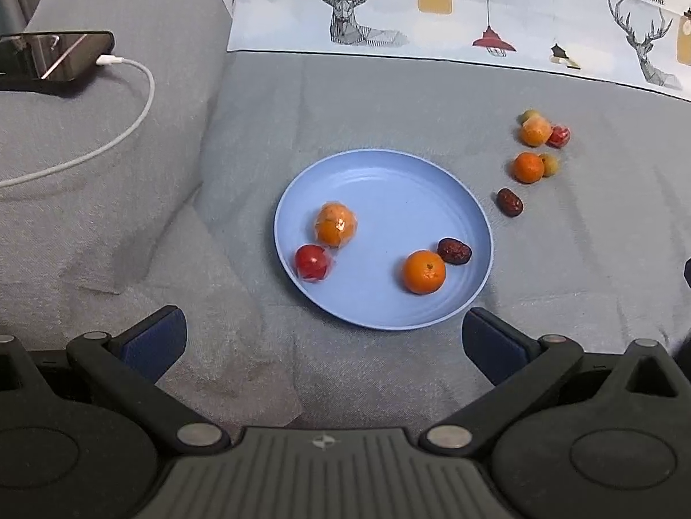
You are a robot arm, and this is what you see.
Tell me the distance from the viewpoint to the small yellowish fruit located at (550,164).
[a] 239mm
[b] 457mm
b
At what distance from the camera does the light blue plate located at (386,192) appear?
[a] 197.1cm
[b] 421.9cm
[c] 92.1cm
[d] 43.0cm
d
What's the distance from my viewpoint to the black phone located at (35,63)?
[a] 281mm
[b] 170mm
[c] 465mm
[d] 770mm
a
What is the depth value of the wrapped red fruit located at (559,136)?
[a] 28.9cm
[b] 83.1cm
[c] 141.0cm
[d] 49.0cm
d
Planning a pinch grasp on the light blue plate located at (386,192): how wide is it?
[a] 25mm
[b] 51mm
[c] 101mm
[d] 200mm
d
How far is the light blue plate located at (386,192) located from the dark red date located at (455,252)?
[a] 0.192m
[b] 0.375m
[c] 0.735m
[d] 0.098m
d
